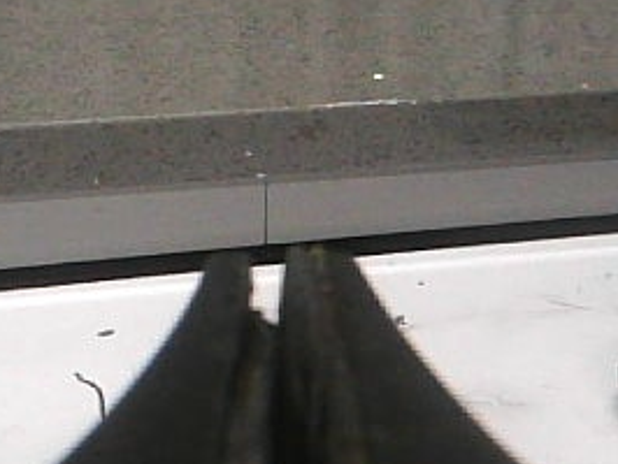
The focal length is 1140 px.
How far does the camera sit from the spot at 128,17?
Its depth is about 68.5 cm.
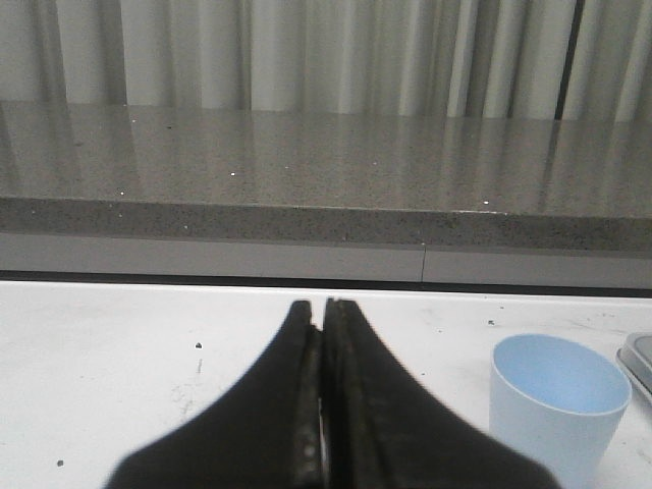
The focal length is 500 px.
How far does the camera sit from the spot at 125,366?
Its depth is about 41.7 cm.
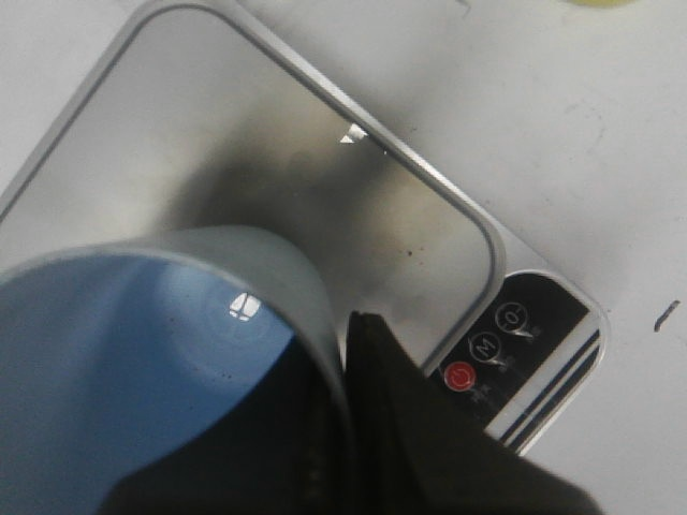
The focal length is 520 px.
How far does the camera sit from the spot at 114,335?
Its depth is about 15.3 cm.
